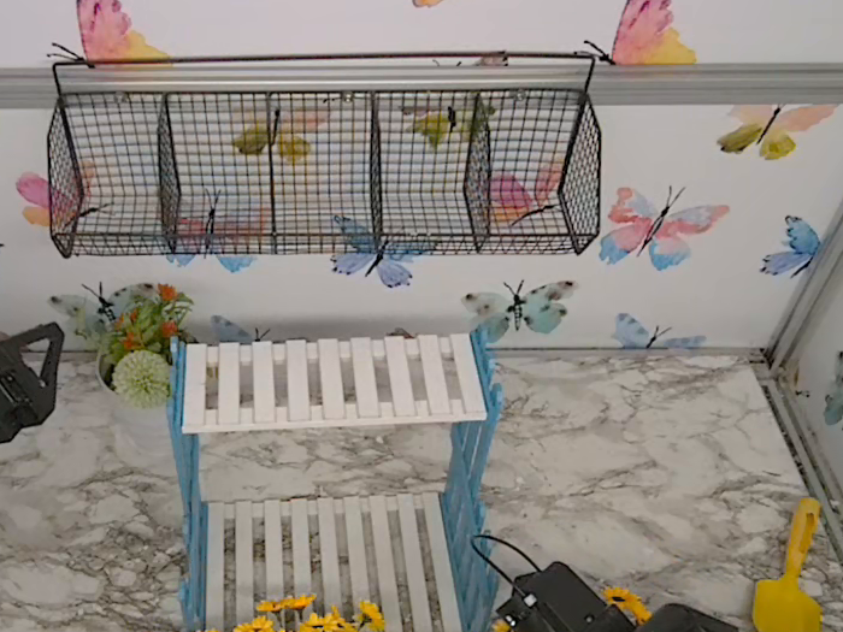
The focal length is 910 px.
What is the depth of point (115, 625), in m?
0.981
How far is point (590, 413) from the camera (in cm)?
117.6
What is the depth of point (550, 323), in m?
1.239
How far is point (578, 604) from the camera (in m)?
0.658
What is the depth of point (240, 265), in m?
1.166
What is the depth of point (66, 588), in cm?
100.8
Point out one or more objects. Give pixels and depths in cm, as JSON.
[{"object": "blue white slatted shelf", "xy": [355, 474], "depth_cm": 111.4}, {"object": "red green flower pot", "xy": [134, 367], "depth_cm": 99.3}]
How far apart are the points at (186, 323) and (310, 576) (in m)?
0.339
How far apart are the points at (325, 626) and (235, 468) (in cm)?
35.4
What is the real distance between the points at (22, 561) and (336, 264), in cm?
53.1
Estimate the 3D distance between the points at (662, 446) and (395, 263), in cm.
40.9
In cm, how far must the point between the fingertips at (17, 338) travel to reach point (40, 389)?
7.9
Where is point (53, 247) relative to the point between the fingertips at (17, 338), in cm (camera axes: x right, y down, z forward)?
-2.1, -11.4, 18.3
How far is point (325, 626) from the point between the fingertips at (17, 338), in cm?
36.1
